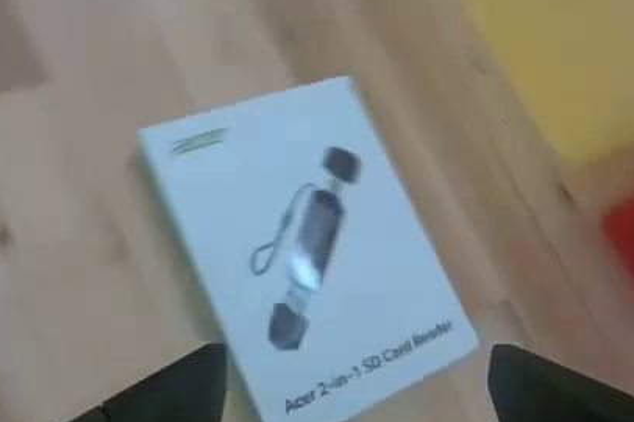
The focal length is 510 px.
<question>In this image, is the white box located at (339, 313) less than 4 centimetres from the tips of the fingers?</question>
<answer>no</answer>
